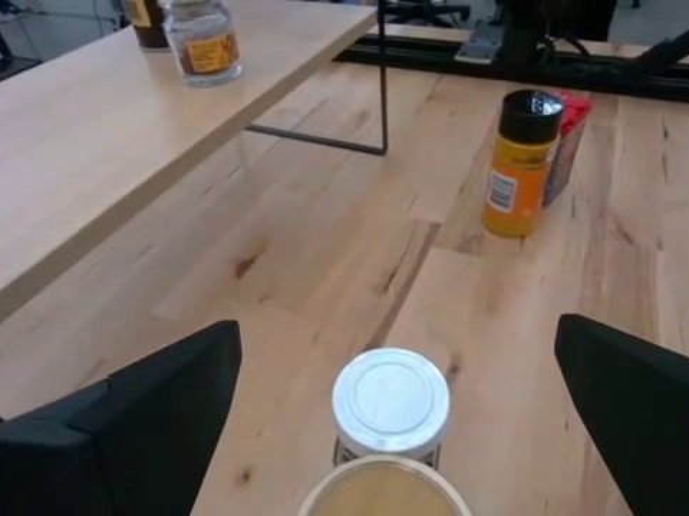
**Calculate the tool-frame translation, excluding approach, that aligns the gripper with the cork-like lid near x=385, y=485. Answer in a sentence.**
The lateral and vertical move bringing the gripper in line with the cork-like lid near x=385, y=485 is 0.1 cm left and 6.4 cm down.

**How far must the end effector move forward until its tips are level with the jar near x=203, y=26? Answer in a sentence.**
Measured along the approach axis, the fingertips are short of the jar near x=203, y=26 by 21.0 cm.

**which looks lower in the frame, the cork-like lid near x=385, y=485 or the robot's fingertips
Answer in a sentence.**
The cork-like lid near x=385, y=485 is lower in the frame.

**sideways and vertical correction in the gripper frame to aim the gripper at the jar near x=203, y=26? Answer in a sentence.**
Aligning the claw with the jar near x=203, y=26 in the gripper's own frame takes 10.4 cm left and 9.4 cm up.

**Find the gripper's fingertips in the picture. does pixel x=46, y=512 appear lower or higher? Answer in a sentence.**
In the picture, pixel x=46, y=512 appears lower than the gripper's fingertips.

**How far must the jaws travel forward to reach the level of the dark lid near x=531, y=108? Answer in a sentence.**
Depth-wise, along the approach, the dark lid near x=531, y=108 lies in front of the fingers by 25.3 cm.

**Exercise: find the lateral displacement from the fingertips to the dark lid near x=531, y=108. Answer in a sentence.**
The side-to-side move that centers the gripper on the dark lid near x=531, y=108 is 11.3 cm right.

